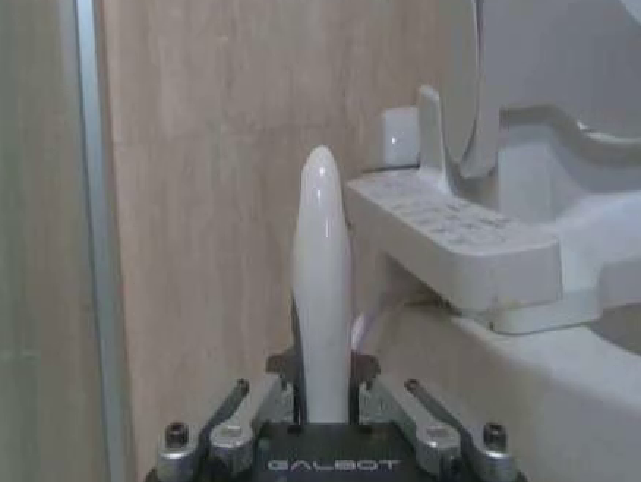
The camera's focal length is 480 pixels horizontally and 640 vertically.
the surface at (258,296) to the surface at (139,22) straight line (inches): 13.8
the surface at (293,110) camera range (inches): 28.8
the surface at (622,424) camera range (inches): 10.9
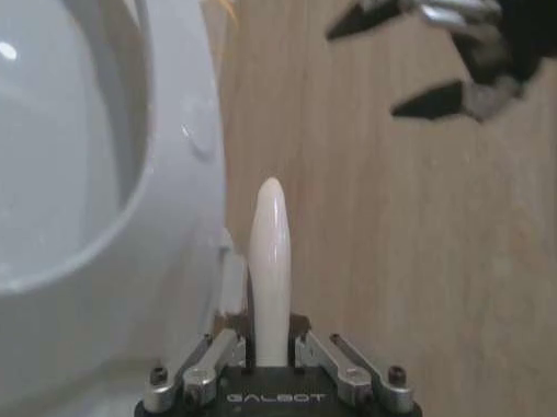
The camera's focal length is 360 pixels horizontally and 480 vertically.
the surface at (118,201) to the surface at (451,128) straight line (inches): 18.4
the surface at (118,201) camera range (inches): 14.0
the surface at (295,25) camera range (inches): 30.7
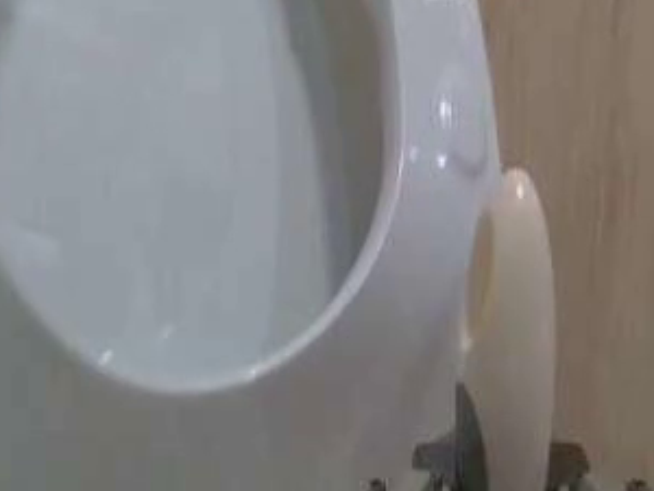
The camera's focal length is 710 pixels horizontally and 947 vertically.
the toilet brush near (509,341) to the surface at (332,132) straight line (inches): 12.6
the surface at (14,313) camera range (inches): 10.9
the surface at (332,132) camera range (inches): 18.5
